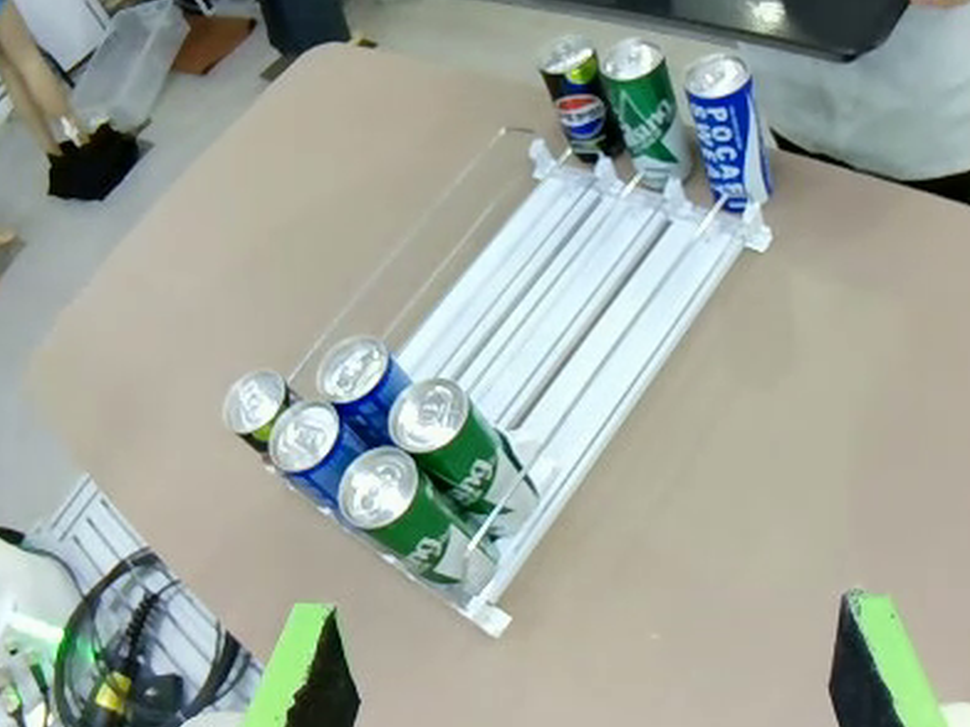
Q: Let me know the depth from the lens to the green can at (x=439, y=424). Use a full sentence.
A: Seen from the camera, the green can at (x=439, y=424) lies at a depth of 20.4 inches.
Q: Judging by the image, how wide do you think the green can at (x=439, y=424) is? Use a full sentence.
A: The real width of the green can at (x=439, y=424) is roughly 1.8 inches.
